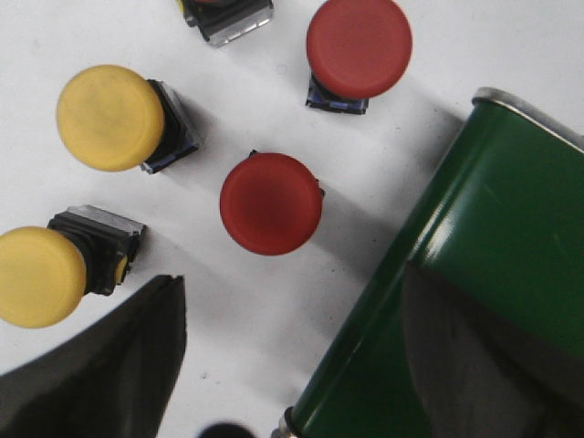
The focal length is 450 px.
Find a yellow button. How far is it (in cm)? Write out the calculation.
Location: (110, 113)
Edges: (86, 69), (134, 166)
Size in the image = √((134 − 86)² + (166 − 69)²) = 108 px
Physical size ≈ 3.8 cm
Depth = focal length × physical size ÷ size in the image = 450 × 3.8 ÷ 108 = 15.8 cm
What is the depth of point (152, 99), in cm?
16.5
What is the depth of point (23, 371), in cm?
7.1
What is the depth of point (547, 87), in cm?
23.8
